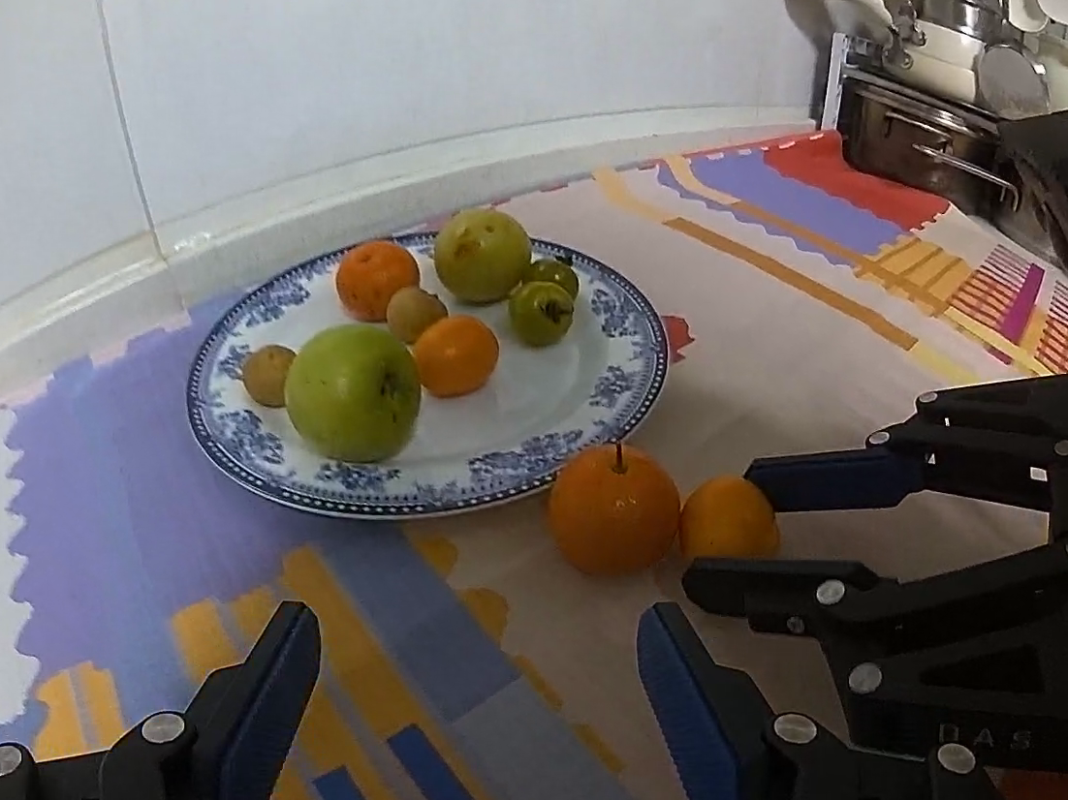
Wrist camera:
Side to side, the width of the green apple at x=352, y=388 is about 0.048 metres.
In camera coordinates, the blue-patterned plate at x=492, y=445 has a depth of 0.220 metres.
